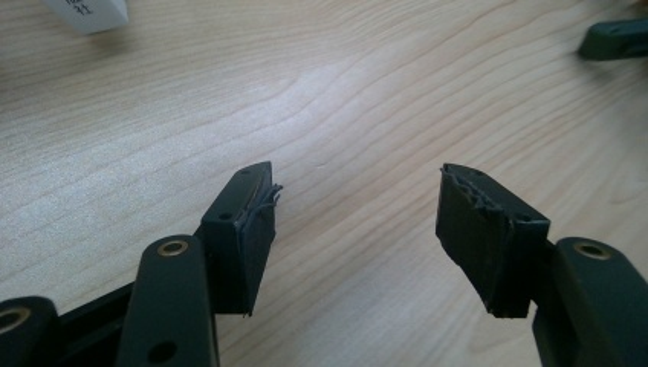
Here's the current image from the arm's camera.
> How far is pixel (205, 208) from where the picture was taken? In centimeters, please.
11.1 cm
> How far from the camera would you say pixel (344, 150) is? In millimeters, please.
134 mm
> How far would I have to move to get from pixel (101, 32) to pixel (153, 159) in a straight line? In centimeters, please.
4.7 cm
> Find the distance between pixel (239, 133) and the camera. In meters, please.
0.120 m
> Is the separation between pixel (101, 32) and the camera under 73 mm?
no
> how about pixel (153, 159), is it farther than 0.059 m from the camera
yes
